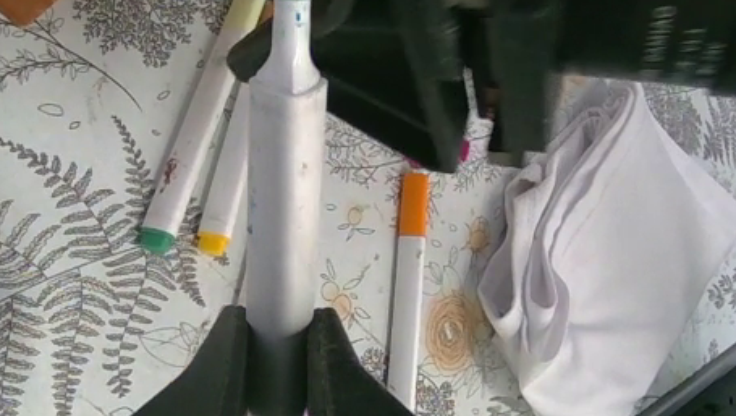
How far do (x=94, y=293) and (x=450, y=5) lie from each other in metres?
0.165

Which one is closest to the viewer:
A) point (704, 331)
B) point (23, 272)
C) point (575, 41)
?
point (575, 41)

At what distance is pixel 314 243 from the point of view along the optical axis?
0.119m

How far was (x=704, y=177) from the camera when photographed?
494mm

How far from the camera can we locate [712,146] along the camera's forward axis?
1.978 ft

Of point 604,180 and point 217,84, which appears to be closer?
point 217,84

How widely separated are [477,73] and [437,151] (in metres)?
0.028

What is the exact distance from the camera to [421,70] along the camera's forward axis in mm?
153

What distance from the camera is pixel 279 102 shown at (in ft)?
0.352

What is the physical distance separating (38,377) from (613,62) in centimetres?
19.3

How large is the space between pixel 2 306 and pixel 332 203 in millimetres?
147

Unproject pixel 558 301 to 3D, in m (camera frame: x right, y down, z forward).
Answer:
(0.097, 0.049, 0.371)

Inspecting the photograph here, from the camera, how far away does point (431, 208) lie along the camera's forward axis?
1.173 ft

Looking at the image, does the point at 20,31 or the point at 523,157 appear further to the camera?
the point at 20,31

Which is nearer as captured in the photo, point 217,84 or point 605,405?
point 217,84

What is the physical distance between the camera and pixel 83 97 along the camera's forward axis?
0.235 meters

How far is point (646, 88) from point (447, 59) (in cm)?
42.7

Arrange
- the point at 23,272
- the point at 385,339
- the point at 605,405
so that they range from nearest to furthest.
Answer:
the point at 23,272 → the point at 385,339 → the point at 605,405

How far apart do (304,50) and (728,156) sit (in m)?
0.606

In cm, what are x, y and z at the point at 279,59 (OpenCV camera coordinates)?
(-1.4, -2.3, 10.7)

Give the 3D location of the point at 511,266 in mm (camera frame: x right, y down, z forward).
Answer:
(73, 30, 367)

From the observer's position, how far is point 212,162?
26.9cm

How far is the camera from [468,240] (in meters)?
0.377
